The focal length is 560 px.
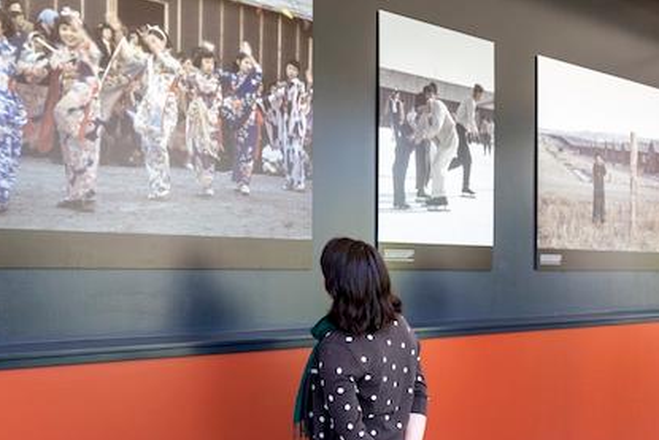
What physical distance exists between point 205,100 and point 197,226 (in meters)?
0.52

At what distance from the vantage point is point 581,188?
369 centimetres

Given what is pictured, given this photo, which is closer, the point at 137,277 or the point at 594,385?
the point at 137,277

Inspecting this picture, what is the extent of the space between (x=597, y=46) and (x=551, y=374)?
2.13 meters

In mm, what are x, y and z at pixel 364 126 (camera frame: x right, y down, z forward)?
(158, -445, 2807)

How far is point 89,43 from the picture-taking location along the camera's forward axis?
2.08 meters

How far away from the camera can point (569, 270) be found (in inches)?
142

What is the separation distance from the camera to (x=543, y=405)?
321 centimetres

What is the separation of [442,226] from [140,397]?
1.77m

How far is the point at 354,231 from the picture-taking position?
8.97ft

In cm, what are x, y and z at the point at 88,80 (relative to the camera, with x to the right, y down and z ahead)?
(-90, -51, 206)

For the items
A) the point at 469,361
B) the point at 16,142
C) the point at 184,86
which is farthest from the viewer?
the point at 469,361

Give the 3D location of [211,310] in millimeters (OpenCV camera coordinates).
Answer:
(-496, 381, 2284)

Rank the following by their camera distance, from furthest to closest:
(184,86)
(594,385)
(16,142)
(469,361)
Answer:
(594,385), (469,361), (184,86), (16,142)

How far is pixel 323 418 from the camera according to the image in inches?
62.7

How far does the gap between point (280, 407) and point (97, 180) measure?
1.18 m

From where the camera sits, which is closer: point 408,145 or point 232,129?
point 232,129

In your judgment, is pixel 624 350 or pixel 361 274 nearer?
pixel 361 274

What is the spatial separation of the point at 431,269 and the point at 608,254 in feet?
4.97

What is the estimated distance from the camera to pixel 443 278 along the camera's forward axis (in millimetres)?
3037

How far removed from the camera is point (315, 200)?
2.61 m

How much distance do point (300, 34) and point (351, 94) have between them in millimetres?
368

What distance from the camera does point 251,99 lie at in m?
2.45
